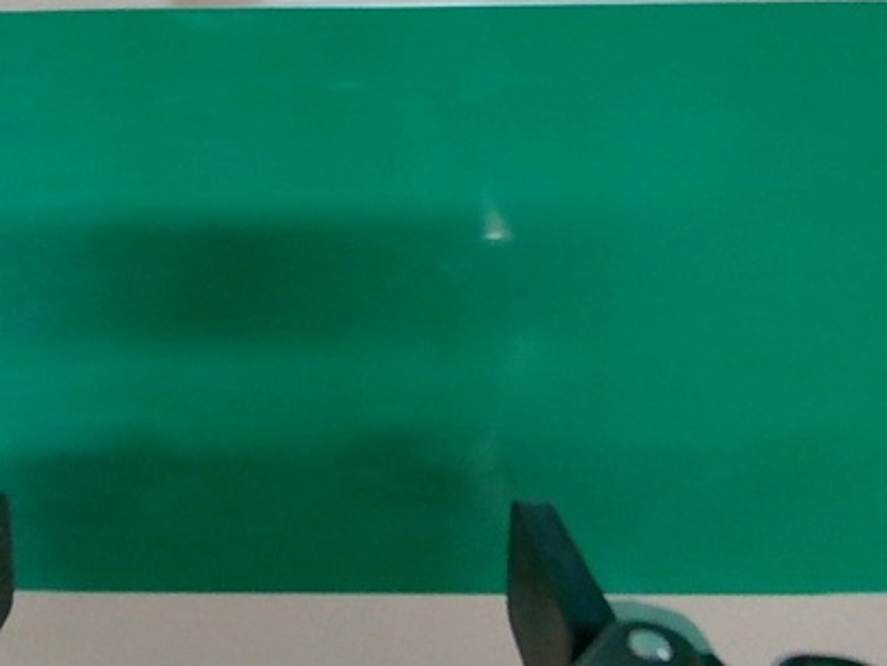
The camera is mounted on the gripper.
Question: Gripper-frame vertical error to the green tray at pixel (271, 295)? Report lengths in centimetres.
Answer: 3.4 up

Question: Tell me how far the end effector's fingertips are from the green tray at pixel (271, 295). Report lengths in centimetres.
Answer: 6.0

